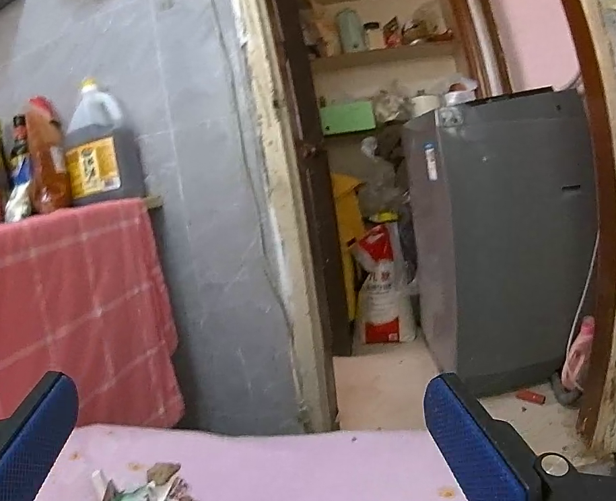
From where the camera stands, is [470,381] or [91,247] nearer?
[91,247]

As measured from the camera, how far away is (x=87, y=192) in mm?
669

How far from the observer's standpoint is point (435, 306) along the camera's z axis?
52.29 inches

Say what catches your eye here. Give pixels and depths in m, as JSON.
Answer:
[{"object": "small green-and-white scrap", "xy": [130, 499], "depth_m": 0.274}, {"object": "grey appliance", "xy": [505, 236], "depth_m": 1.035}]

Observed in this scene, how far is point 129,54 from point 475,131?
2.757ft

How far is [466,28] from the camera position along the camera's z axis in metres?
1.653

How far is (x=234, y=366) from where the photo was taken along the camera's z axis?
2.605 ft

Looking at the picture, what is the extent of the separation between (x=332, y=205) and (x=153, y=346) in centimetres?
101.3

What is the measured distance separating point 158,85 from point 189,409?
2.206 feet

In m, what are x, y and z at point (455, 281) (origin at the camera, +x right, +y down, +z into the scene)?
(0.405, 0.081, 1.081)

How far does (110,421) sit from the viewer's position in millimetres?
517

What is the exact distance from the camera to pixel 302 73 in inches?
58.33

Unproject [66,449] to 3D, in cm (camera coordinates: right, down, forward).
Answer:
(-23.6, 20.3, 33.0)

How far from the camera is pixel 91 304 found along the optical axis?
506 millimetres

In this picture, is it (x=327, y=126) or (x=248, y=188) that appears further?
(x=327, y=126)

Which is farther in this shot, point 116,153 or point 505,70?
point 505,70

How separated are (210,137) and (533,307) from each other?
974mm

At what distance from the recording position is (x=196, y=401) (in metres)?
0.819
